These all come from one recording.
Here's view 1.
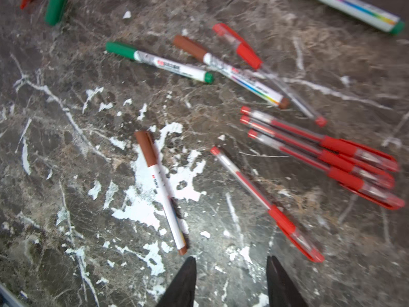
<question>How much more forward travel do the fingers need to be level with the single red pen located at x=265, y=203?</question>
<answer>7.4 cm</answer>
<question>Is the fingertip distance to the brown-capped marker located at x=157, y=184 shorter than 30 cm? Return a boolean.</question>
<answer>true</answer>
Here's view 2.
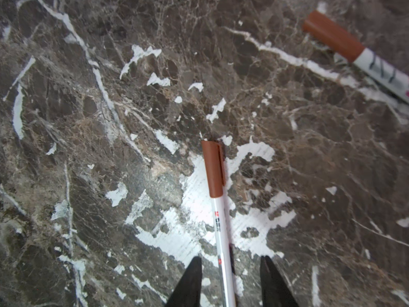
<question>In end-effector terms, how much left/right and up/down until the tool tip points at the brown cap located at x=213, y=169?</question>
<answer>left: 1.1 cm / up: 1.6 cm</answer>
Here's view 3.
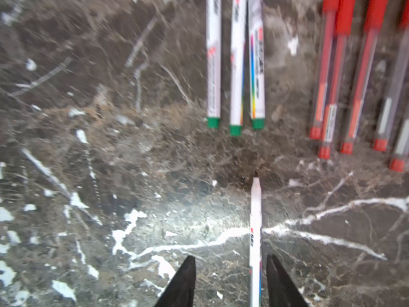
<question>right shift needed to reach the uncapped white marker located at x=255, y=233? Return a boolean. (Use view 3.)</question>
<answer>true</answer>
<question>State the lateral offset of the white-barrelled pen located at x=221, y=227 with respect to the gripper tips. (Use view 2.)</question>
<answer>left: 0.5 cm</answer>
